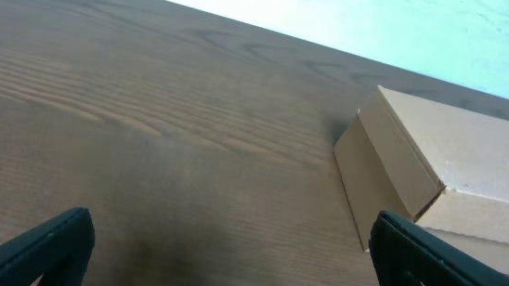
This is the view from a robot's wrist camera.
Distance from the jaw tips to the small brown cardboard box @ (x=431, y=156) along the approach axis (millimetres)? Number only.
126
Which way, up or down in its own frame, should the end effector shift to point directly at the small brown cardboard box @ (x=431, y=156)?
down
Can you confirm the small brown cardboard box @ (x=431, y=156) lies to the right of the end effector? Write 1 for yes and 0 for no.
1
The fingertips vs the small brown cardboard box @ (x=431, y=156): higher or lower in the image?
lower
